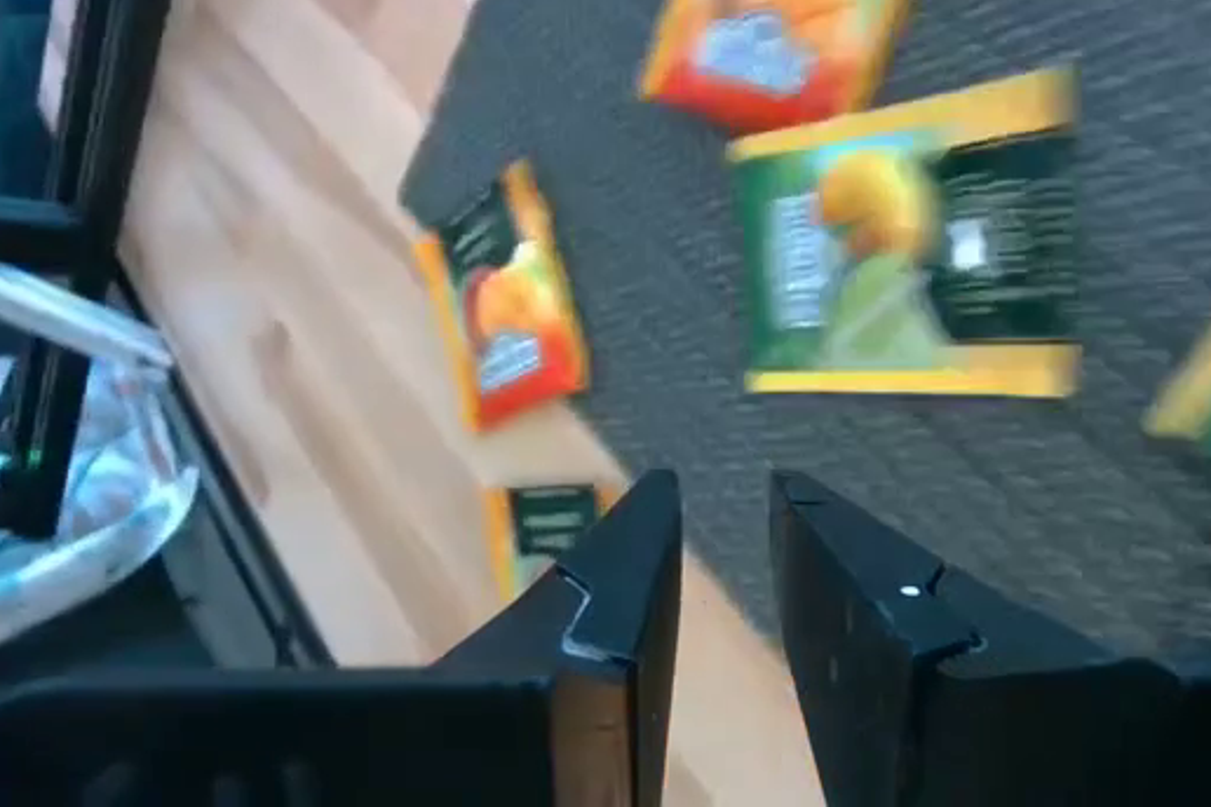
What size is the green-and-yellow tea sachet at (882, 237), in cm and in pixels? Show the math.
Real span ≈ 7.6 cm
Edges: (747, 242), (1076, 231)
Apparent span = √((1076 − 747)² + (242 − 231)²) = 329 px
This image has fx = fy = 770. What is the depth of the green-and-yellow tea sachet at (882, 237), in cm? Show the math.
Distance from the camera = focal length × real span / apparent span = 770 × 7.6 / 329 = 17.8 cm
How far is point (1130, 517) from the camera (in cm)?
15.2
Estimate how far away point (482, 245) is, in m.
0.263
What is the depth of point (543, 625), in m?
0.064
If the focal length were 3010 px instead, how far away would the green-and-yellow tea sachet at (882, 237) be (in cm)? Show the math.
Distance from the camera = focal length × real span / apparent span = 3010 × 7.6 / 329 = 69.5 cm
